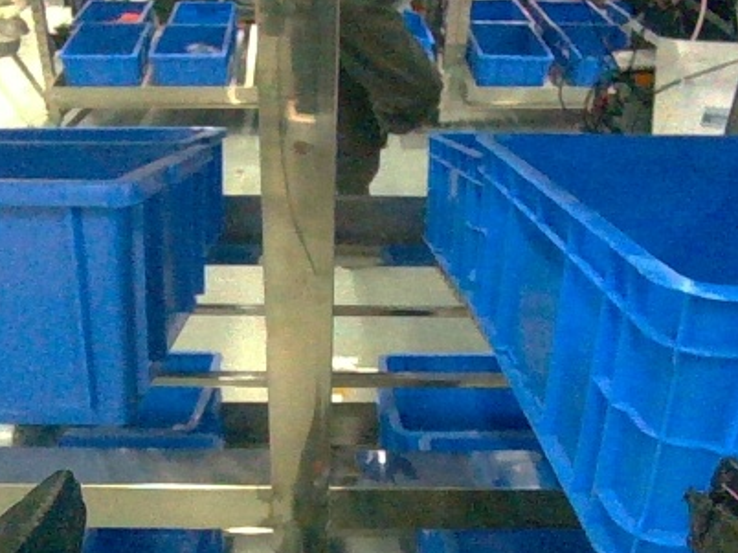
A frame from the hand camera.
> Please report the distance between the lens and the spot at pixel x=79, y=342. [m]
0.482
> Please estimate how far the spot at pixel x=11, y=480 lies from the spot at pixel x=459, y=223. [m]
0.512
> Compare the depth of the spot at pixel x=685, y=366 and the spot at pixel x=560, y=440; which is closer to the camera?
spot at pixel x=685, y=366
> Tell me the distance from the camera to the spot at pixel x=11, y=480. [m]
0.461
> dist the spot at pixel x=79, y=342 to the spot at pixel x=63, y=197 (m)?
0.097
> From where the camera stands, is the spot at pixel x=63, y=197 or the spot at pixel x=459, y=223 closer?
spot at pixel x=63, y=197
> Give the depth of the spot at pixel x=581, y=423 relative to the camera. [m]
0.429
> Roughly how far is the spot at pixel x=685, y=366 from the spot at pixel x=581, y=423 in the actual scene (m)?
0.114
